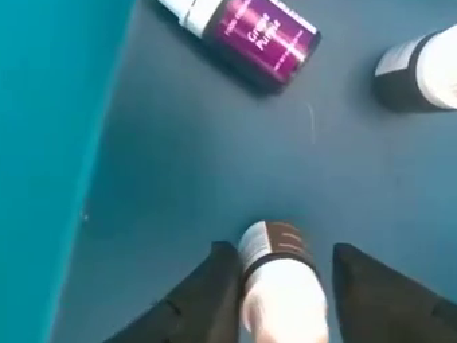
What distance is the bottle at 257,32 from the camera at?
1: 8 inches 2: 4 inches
2
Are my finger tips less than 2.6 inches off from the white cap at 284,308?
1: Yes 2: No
1
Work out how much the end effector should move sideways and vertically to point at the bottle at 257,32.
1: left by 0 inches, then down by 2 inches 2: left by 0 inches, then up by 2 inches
2
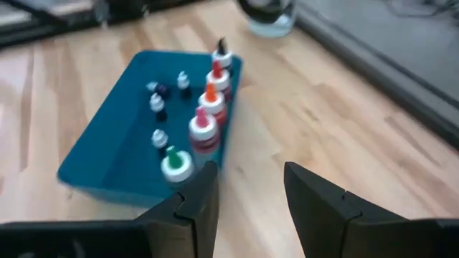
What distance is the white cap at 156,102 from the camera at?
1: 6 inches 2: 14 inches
2
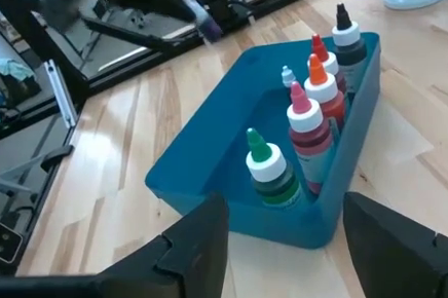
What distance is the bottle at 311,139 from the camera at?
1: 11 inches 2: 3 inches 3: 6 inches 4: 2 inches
1
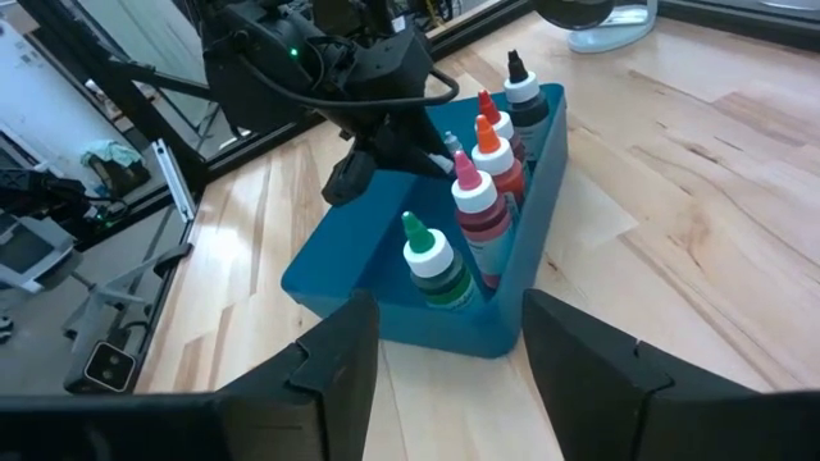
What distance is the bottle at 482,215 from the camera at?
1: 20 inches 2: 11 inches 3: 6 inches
2
